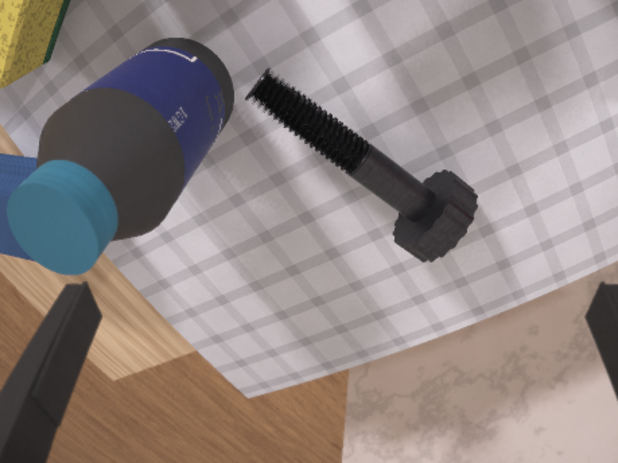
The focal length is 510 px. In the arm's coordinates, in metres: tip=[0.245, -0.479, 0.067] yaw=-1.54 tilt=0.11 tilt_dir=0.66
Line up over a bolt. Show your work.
Bolt: pixel (377, 172)
Spot straight below the gripper: (363, 93)
Offset right in the image: about 0.007 m
Offset up in the image: about -0.023 m
Image right, in the arm's axes = (cos(yaw), sin(yaw)) = (cos(-1.54), sin(-1.54)) = (0.031, -1.000)
Image up, in the arm's axes = (-sin(yaw), cos(yaw)) = (1.000, 0.031)
Move = offset right * image right + offset up * image up = 0.007 * (0.031, -1.000) + (-0.023) * (1.000, 0.031) = (-0.023, -0.008) m
Goal = tip + move = (0.245, -0.479) + (-0.023, -0.008) = (0.222, -0.487) m
Distance to move = sqrt((-0.023)^2 + (-0.008)^2) = 0.024 m
Lined up before the move (within 0.02 m)? 0.024 >= 0.02, so no
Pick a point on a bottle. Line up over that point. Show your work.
Bottle: pixel (120, 154)
Spot straight below the gripper: (363, 93)
Offset right in the image: about -0.065 m
Offset up in the image: about 0.012 m (as if seen from straight overhead; perspective puts the point's pixel below the landing spot)
Image right, in the arm's axes = (cos(yaw), sin(yaw)) = (cos(-1.54), sin(-1.54)) = (0.031, -1.000)
Image up, in the arm's axes = (-sin(yaw), cos(yaw)) = (1.000, 0.031)
Move = offset right * image right + offset up * image up = -0.065 * (0.031, -1.000) + 0.012 * (1.000, 0.031) = (0.010, 0.065) m
Goal = tip + move = (0.245, -0.479) + (0.010, 0.065) = (0.255, -0.414) m
Distance to move = sqrt(0.010^2 + 0.065^2) = 0.066 m
Lined up before the move (within 0.02 m)? 0.066 >= 0.02, so no
